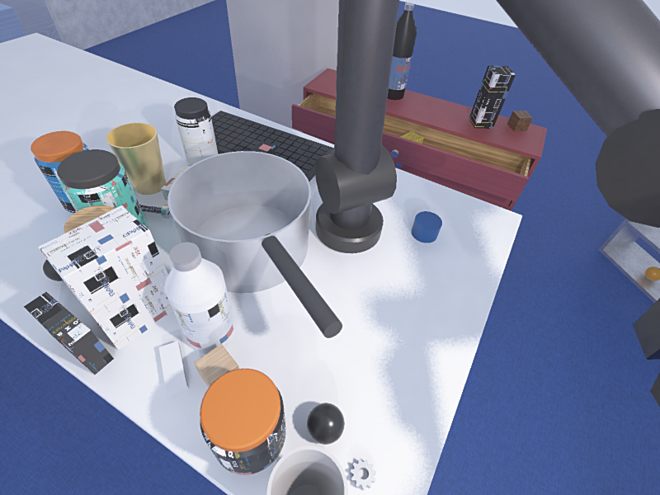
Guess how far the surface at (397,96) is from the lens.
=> approximately 144.4cm
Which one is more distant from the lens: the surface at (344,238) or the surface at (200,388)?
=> the surface at (344,238)
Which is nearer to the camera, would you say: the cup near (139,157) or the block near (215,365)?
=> the block
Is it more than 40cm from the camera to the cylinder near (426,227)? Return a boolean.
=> true
